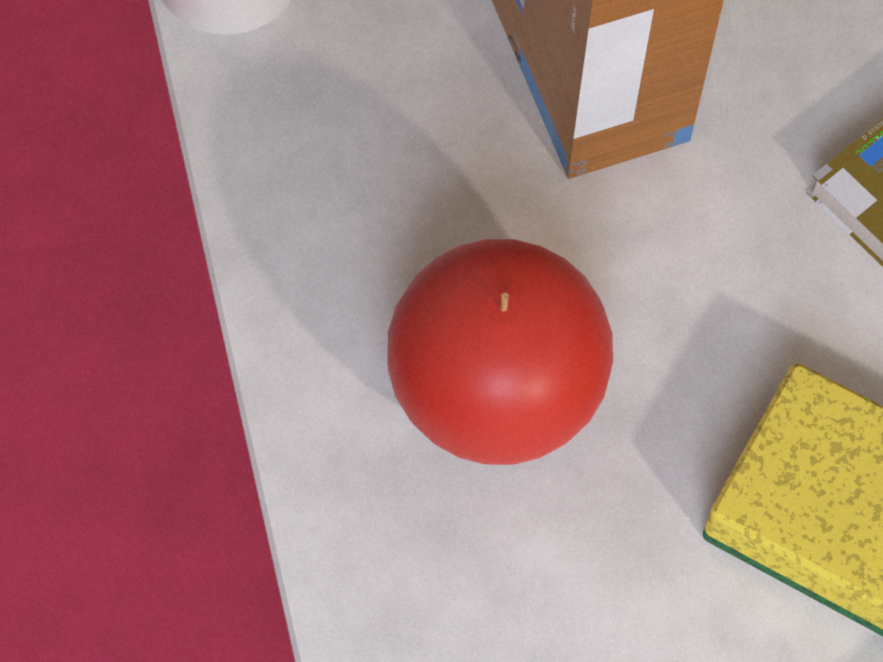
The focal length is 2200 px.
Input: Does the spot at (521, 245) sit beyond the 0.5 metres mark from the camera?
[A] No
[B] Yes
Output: [B] Yes
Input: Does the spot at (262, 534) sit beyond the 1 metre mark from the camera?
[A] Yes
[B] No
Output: [A] Yes
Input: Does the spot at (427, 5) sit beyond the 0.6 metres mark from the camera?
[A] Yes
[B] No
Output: [A] Yes
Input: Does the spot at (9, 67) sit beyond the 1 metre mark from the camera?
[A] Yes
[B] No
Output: [A] Yes
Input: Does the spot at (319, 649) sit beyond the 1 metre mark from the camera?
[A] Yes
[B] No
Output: [B] No
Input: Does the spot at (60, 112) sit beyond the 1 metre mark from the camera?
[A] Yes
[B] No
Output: [A] Yes
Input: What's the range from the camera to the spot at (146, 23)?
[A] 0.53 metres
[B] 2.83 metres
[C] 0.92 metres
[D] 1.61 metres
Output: [D] 1.61 metres
